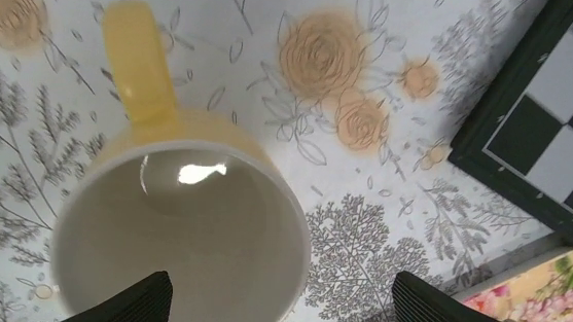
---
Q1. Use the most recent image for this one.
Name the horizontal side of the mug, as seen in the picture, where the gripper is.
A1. Right.

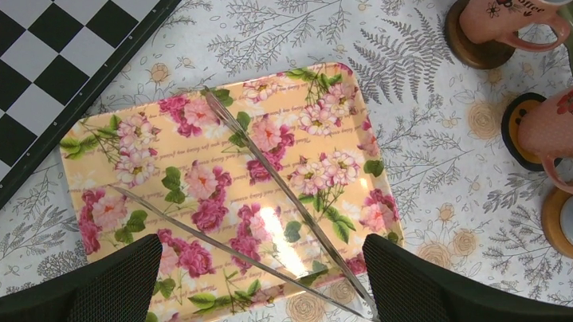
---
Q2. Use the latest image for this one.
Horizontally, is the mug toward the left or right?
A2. Right.

